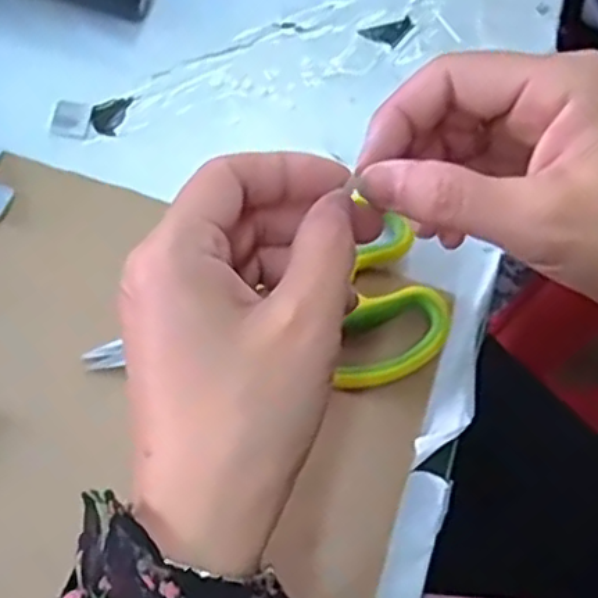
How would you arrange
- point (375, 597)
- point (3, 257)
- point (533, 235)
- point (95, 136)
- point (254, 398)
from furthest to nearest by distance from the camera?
point (95, 136) > point (3, 257) > point (375, 597) > point (533, 235) > point (254, 398)

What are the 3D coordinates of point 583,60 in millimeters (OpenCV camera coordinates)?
(97, -81, 278)

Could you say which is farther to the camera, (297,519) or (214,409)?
(297,519)

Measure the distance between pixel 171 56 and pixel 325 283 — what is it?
253mm

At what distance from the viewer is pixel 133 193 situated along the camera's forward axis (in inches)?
15.88

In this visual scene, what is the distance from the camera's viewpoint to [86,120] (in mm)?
423

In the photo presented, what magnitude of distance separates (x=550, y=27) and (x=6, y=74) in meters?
0.31

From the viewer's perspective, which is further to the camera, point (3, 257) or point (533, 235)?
point (3, 257)

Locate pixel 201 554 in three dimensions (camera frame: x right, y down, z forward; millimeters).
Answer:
(-27, 71, 214)

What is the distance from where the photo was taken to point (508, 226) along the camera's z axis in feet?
0.87

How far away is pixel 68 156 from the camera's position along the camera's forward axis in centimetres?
41.2

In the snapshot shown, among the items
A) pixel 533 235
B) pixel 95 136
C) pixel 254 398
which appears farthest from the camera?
pixel 95 136

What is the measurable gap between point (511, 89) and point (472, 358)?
145mm

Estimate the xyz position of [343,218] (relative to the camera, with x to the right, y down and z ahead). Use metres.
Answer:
(0.015, -0.028, 0.271)

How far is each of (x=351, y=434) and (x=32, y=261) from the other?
7.02 inches

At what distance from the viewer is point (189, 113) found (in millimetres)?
432

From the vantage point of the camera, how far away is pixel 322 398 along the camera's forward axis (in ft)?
0.76

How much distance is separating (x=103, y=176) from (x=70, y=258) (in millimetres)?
54

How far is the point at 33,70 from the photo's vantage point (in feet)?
1.42

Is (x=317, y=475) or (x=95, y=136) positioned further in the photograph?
(x=95, y=136)

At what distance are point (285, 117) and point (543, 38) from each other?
159 mm

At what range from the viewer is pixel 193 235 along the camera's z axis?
0.787 feet

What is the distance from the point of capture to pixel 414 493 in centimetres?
36.3
